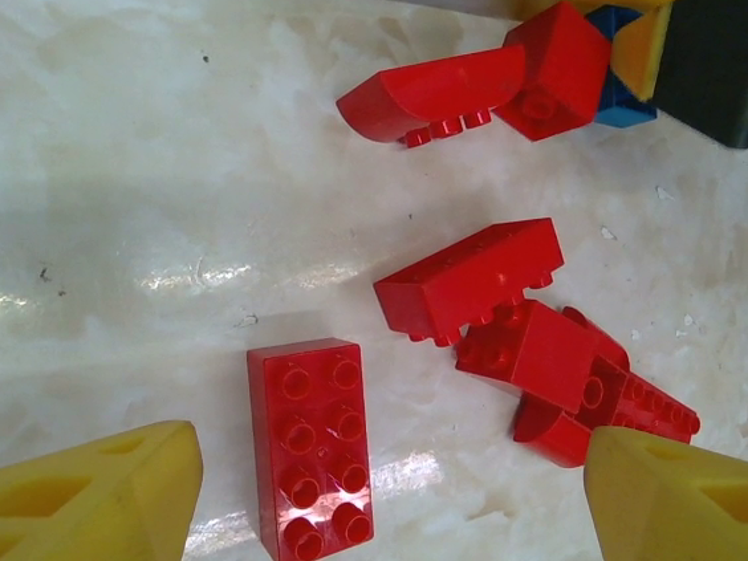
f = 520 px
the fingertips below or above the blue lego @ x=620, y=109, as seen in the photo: below
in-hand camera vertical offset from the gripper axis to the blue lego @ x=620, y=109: 3 centimetres up
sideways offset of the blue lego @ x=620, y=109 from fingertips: 10 centimetres right
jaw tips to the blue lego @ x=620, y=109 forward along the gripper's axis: 17 centimetres
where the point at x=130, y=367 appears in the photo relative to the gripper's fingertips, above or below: above
